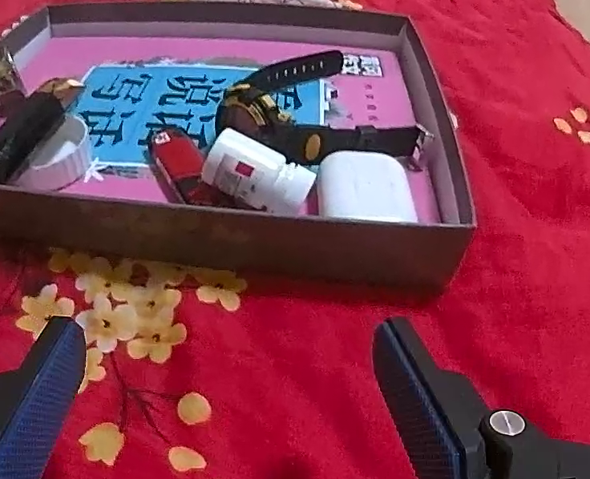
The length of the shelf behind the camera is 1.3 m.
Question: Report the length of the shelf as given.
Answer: 1.3 m

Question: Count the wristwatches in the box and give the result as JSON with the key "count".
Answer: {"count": 1}

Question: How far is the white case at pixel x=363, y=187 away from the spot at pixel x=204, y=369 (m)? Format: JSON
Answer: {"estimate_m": 0.102}

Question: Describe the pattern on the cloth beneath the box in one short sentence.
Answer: The cloth has pale yellow flowers with thin dark stems on a red background.

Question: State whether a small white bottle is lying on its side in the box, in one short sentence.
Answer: Yes, a small white bottle is lying on its side in the box.

